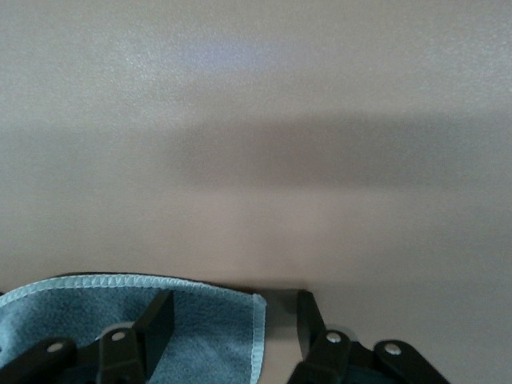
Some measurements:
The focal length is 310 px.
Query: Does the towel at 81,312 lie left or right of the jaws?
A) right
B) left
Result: B
